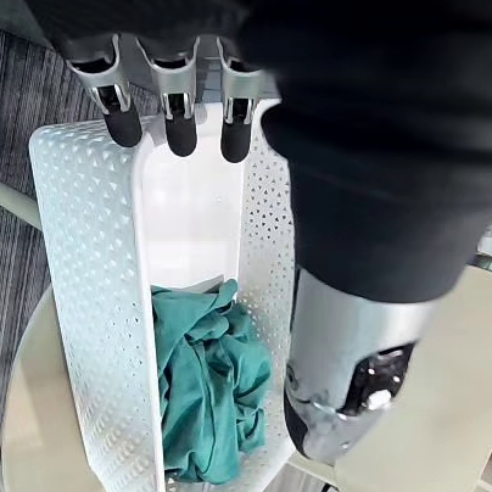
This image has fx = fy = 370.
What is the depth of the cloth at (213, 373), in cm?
33.9
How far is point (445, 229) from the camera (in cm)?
6.2
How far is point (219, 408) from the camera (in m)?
0.33
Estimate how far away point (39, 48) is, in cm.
58.8
